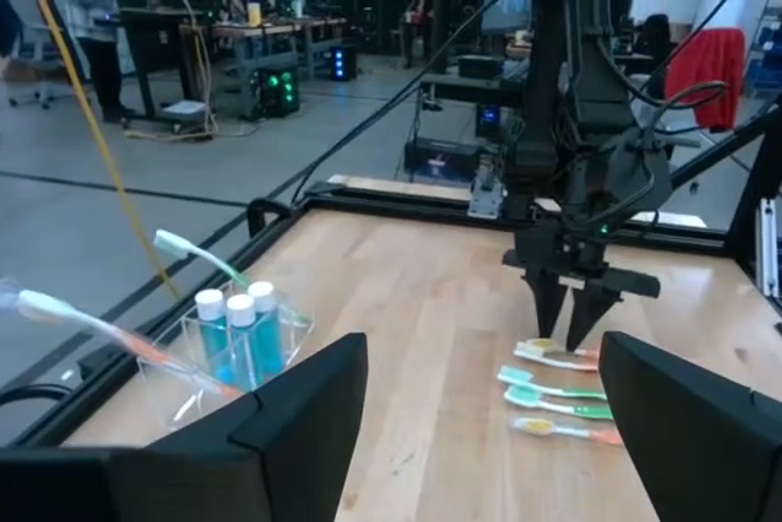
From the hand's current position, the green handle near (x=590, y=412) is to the right.
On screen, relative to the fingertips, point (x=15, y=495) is lower.
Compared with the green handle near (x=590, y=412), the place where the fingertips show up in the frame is higher.
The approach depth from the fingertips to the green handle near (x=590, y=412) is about 0.272 m.
